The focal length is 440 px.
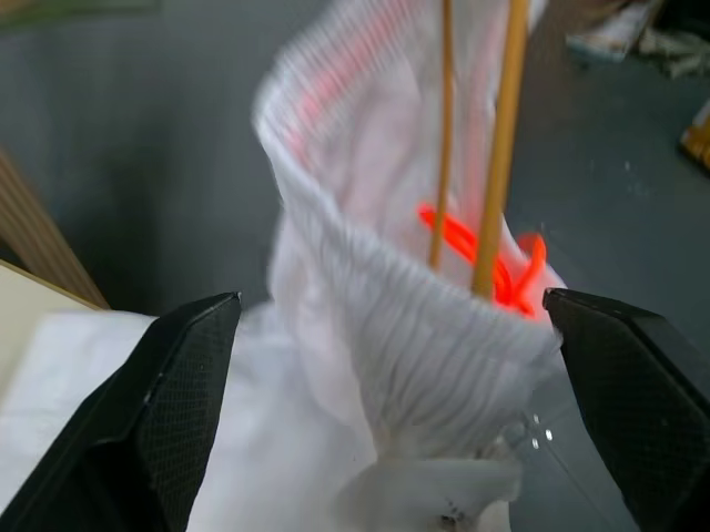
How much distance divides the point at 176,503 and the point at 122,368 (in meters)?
0.023

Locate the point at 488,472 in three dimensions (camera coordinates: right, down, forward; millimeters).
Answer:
(30, 45, 94)

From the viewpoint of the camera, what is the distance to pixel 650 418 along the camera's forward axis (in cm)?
6.8

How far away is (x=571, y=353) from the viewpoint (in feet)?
0.281

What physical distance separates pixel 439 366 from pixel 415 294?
0.015 m

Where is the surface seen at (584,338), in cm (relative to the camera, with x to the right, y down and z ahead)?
(4.6, 1.4, 8.5)

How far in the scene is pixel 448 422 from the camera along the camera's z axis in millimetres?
88

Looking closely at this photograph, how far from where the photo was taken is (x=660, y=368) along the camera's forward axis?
0.067 meters

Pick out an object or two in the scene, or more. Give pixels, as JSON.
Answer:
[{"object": "wire hanger", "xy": [505, 133]}]

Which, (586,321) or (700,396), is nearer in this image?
(700,396)

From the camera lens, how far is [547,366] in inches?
3.32

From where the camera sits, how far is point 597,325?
83mm

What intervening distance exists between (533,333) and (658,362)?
2.0cm

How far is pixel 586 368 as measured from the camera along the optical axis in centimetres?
8.5

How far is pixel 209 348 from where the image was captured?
0.084 metres

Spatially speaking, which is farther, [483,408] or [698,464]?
[483,408]

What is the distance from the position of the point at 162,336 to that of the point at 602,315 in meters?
0.081
